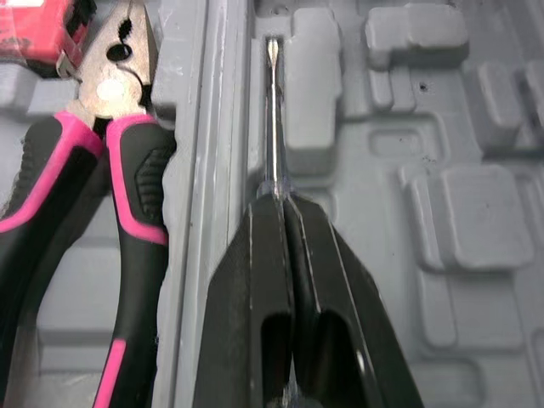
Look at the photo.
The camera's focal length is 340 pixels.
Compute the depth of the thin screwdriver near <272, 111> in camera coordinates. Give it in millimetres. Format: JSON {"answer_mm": 115}
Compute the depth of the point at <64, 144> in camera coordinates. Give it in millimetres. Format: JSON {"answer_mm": 106}
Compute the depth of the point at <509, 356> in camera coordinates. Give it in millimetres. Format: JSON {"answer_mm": 86}
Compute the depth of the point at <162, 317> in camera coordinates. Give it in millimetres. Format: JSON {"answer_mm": 93}
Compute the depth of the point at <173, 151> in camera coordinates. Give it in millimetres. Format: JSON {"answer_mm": 109}
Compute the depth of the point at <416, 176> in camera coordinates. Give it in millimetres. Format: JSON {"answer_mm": 105}
